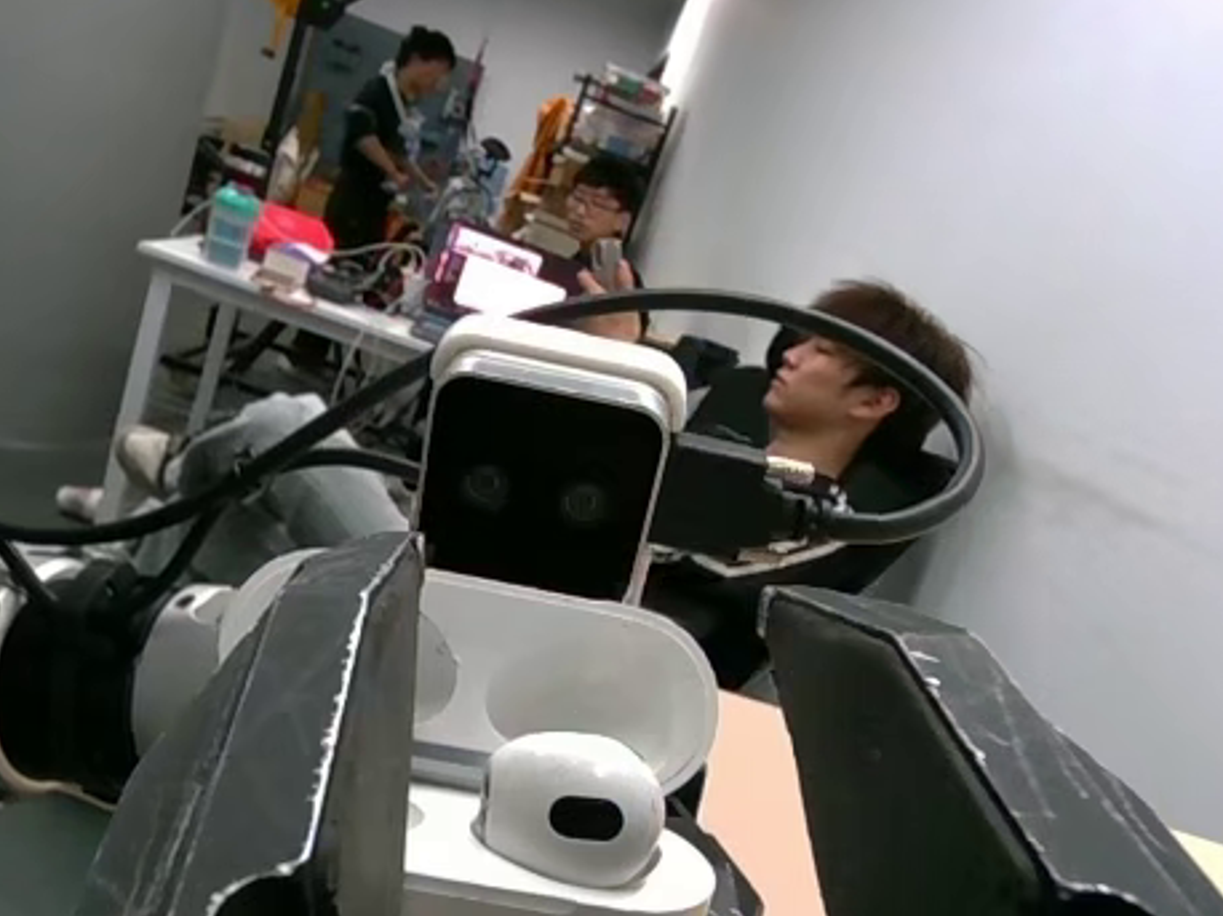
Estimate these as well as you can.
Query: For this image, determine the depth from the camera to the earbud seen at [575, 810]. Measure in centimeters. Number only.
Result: 11.6
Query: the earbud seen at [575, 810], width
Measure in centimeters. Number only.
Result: 2.0
